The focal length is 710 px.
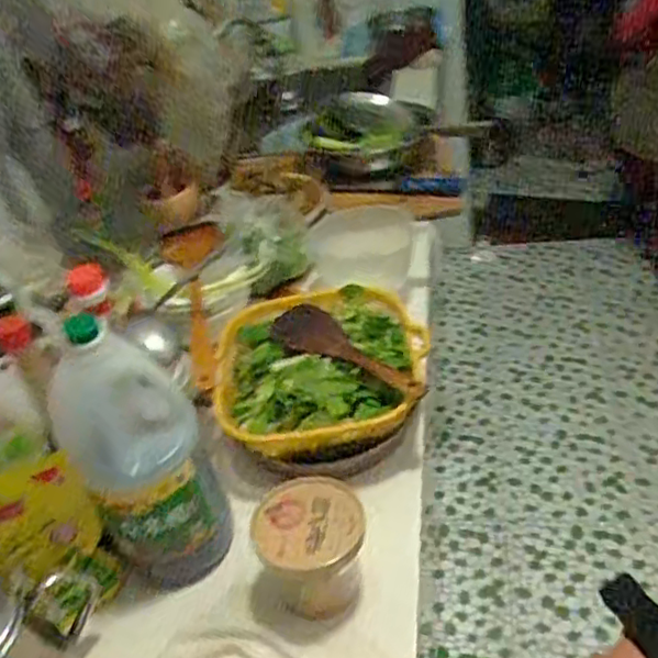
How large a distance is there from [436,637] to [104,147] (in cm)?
118.9

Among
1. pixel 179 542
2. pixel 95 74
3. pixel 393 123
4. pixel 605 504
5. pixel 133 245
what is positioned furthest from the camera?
pixel 605 504

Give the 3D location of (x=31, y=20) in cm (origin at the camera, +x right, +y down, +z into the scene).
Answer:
(-39.8, -41.2, 97.2)

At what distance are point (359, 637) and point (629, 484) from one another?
1.39 m

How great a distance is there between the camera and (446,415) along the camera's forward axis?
2088mm

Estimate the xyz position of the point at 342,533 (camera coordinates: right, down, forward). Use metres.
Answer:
(0.011, 0.178, 0.612)

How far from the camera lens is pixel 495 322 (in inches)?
97.22

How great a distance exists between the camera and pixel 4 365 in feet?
2.21

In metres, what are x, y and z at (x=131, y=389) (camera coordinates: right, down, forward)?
(-0.175, 0.054, 0.632)

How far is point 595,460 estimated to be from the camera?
188.6cm

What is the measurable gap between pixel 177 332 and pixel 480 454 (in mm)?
1208

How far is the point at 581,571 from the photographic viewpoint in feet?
5.26

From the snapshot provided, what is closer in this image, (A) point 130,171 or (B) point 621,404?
(A) point 130,171

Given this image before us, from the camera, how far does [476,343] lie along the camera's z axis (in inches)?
94.08

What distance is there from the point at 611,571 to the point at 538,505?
9.49 inches

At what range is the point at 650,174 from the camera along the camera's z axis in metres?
2.58

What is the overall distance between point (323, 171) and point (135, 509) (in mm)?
847

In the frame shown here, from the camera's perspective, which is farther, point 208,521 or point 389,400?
point 389,400

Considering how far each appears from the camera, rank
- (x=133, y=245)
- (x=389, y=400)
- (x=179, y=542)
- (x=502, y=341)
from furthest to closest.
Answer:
(x=502, y=341) → (x=133, y=245) → (x=389, y=400) → (x=179, y=542)

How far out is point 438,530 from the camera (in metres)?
1.74

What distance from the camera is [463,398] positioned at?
2.15 m

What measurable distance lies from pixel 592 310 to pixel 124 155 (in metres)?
1.85
